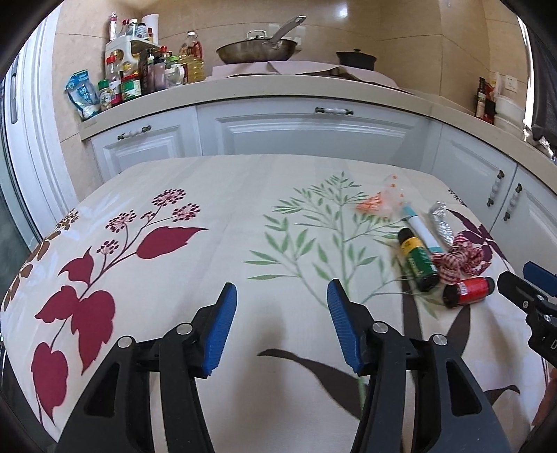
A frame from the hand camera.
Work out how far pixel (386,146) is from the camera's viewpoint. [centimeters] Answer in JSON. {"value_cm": 63}
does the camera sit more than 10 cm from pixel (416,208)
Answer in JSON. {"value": true}
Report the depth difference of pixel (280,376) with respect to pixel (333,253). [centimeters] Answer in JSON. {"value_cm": -8}
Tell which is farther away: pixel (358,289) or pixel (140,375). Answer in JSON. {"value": "pixel (358,289)"}
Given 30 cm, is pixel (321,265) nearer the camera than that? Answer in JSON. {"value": true}
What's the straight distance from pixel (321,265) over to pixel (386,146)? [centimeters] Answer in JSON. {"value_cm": 65}
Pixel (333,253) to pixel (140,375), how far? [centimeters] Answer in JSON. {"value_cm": 18}
